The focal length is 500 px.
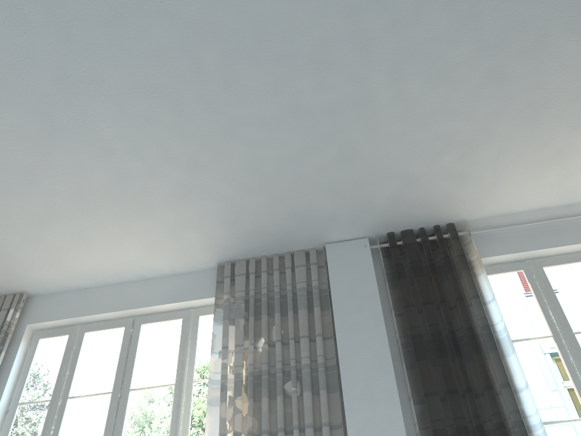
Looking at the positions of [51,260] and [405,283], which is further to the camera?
[51,260]

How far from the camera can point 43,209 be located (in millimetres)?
3935

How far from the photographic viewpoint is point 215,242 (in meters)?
4.32

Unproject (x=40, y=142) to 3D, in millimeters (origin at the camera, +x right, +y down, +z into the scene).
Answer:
(-1718, -563, 3451)

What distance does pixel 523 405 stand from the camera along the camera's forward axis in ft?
10.9

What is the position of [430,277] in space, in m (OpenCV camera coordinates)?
(1.12, 0.43, 4.04)

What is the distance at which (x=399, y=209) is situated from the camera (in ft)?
13.5

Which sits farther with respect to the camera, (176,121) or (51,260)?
(51,260)

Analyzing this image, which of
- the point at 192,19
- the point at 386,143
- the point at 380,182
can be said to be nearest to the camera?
the point at 192,19

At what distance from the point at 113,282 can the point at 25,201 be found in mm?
1149

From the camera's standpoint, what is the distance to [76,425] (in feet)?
12.9

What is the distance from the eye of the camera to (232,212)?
13.3 ft

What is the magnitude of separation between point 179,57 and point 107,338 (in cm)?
262

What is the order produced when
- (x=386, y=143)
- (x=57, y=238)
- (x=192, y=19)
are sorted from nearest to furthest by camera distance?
(x=192, y=19)
(x=386, y=143)
(x=57, y=238)

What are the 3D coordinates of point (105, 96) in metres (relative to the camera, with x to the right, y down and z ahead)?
(-1.18, -0.81, 3.21)

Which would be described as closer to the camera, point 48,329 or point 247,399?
point 247,399

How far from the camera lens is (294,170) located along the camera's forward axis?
3742 mm

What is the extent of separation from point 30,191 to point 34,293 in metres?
1.40

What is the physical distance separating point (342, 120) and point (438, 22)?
2.78 ft

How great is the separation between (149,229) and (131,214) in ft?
0.71

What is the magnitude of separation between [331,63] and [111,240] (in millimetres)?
2375

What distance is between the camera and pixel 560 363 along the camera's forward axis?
11.7 feet

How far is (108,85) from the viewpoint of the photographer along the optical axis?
10.3ft
